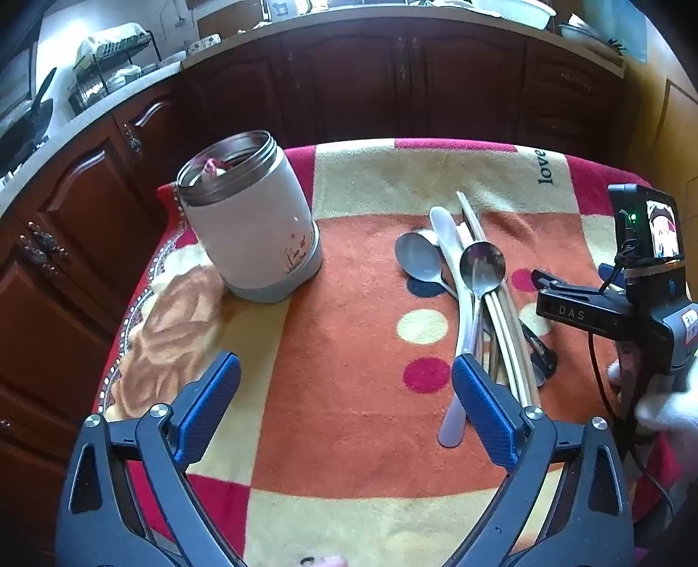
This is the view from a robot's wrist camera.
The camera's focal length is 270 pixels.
Answer this for the image: the surface at column 491, row 240 closer to the camera than the surface at column 221, row 183? Return a boolean. -> false
Which is the closer of the two, the surface at column 513, row 123 or the surface at column 290, row 290? -> The surface at column 290, row 290, it seems.
How far away from the viewer does the surface at column 449, row 254 sit in inches? -> Roughly 8 inches.
What's the range from the camera to the surface at column 462, row 258 in inches? -> The camera is 8 inches from the surface at column 462, row 258.
So how far away from us is the surface at column 258, row 381 in this picture in inches? -> Approximately 8 inches.
